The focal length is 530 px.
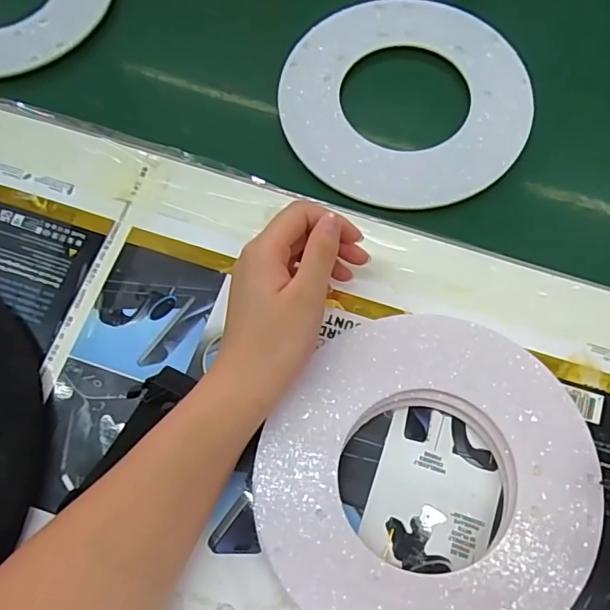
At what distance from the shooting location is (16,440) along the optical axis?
34.5 cm

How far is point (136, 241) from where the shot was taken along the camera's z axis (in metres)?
0.389

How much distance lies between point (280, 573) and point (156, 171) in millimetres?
293

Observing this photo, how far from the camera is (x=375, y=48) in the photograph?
0.443 meters

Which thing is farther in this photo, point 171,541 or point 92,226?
point 92,226

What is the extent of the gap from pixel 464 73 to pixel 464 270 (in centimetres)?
17.2

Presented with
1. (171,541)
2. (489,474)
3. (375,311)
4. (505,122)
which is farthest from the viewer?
(505,122)

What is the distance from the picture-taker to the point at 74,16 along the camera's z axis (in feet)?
1.514

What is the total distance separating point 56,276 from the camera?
0.380m

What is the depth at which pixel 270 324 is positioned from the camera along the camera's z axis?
0.942 ft

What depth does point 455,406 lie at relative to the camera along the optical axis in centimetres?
31.6

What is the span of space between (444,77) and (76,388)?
0.361 metres

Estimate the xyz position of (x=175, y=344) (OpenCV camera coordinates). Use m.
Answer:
(-0.087, 0.027, 0.362)

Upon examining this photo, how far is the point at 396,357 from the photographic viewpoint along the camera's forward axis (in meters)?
0.319

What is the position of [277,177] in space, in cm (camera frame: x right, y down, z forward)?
(-1.9, -9.4, 40.3)

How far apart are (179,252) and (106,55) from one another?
0.213 m

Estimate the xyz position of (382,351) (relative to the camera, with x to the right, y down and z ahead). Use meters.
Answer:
(0.047, 0.029, 0.320)

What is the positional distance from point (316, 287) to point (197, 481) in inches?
4.95

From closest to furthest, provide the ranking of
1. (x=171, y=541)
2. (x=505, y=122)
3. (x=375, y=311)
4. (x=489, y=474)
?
(x=171, y=541) → (x=489, y=474) → (x=375, y=311) → (x=505, y=122)

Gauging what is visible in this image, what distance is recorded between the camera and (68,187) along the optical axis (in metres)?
0.405

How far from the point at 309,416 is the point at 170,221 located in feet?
0.589

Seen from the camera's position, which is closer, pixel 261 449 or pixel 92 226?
pixel 261 449
